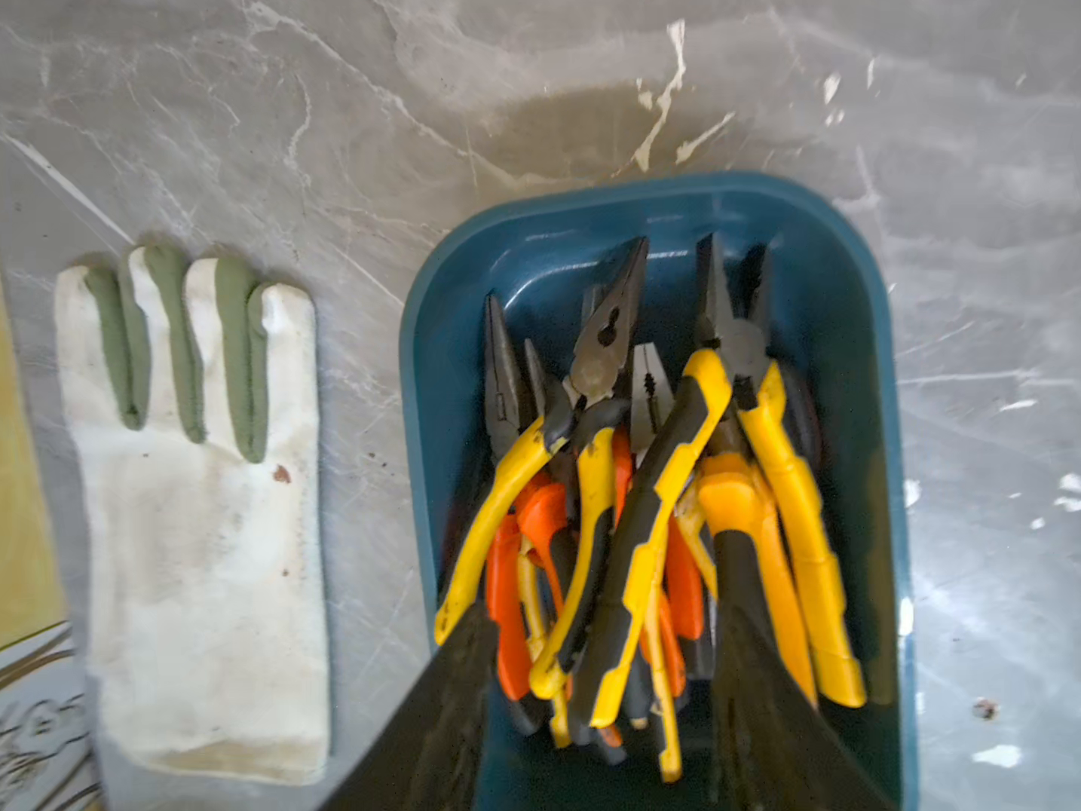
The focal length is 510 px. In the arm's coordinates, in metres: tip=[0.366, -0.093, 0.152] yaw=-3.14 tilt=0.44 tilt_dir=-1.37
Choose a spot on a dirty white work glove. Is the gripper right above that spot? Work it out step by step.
Dirty white work glove: pixel (186, 353)
Spot straight below the gripper: (618, 488)
Offset right in the picture ≈ -0.214 m
Offset up in the picture ≈ 0.042 m
Picture right, in the arm's axes = (cos(yaw), sin(yaw)) = (cos(-3.14), sin(-3.14)) = (-1.000, -0.002)
Picture up, in the arm's axes = (-sin(yaw), cos(yaw)) = (0.002, -1.000)
Move = offset right * picture right + offset up * picture up = -0.214 * (-1.000, -0.002) + 0.042 * (0.002, -1.000) = (0.214, -0.042) m
Goal = tip + move = (0.366, -0.093) + (0.214, -0.042) = (0.580, -0.135) m
Distance to move = sqrt(0.214^2 + (-0.042)^2) = 0.218 m
Lined up (within 0.02 m)? 0.218 >= 0.02, so no
